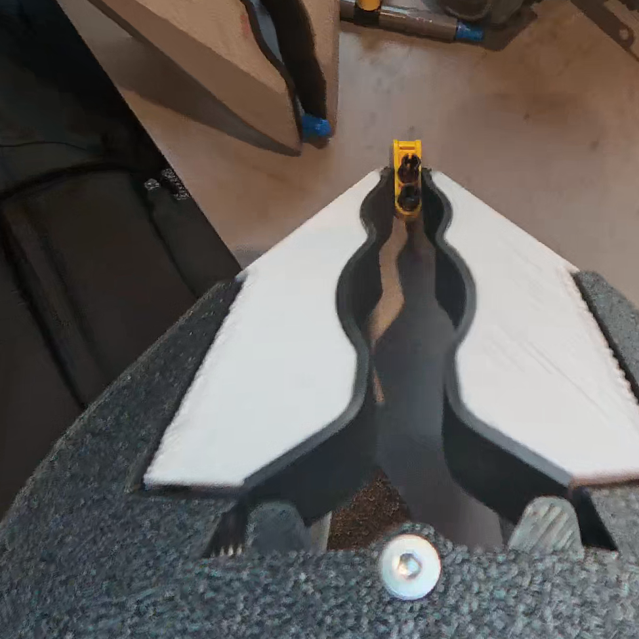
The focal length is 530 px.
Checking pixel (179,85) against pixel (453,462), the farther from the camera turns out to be pixel (179,85).
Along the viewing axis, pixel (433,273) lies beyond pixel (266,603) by 3.5 inches.
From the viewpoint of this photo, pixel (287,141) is 5.6 inches away.
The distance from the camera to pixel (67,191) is 11.1 inches.
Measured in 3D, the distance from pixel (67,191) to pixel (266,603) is 10.7 inches.
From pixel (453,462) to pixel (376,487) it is 2.7 inches.
